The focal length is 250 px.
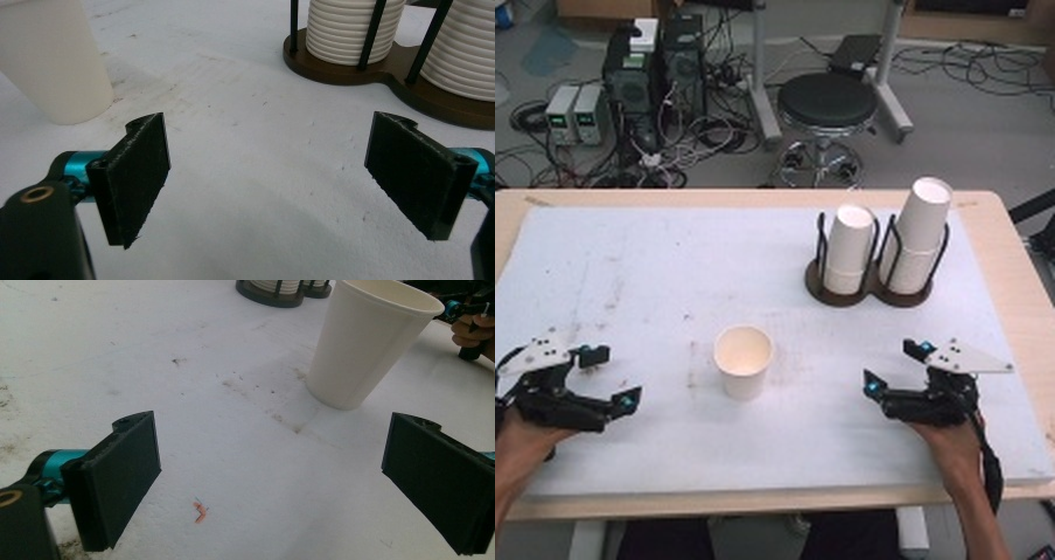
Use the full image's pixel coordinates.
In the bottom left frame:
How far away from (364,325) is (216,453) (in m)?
0.128

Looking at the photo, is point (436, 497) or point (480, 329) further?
point (480, 329)

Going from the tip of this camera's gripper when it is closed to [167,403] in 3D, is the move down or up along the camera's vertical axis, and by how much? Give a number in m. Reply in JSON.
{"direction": "up", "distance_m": 0.020}

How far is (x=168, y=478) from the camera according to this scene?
0.141 metres

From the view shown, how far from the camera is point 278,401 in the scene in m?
0.209

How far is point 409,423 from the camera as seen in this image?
87mm

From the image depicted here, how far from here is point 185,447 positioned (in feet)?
0.521

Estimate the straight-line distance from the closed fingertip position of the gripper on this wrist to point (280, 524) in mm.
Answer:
54

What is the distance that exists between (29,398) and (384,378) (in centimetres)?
31.3

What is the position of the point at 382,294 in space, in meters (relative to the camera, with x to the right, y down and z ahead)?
(0.110, -0.102, 0.205)

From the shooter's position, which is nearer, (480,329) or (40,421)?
(40,421)

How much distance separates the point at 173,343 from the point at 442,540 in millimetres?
252

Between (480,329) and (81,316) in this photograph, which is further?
(480,329)

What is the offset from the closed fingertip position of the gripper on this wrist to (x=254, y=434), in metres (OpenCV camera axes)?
(-0.004, 0.003, 0.065)

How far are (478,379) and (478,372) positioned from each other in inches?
1.12

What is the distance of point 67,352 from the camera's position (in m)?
0.200

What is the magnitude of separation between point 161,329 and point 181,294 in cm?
10.3

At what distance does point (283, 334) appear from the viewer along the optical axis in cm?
30.3

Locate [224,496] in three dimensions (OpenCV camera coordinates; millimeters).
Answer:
(-13, 42, 140)

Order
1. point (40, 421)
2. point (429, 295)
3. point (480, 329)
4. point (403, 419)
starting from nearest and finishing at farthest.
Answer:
point (403, 419), point (40, 421), point (429, 295), point (480, 329)

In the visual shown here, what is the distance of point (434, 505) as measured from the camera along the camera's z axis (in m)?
0.077

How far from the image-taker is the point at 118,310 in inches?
10.40

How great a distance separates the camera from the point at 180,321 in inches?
10.81

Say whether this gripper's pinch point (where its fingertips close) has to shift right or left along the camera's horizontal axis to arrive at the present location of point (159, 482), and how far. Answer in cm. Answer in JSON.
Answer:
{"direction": "left", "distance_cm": 5.8}

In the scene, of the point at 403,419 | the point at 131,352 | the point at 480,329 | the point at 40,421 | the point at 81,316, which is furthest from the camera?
the point at 480,329

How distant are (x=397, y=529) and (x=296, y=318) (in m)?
0.289

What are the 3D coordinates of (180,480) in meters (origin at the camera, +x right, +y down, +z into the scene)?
(-0.038, 0.034, 0.142)
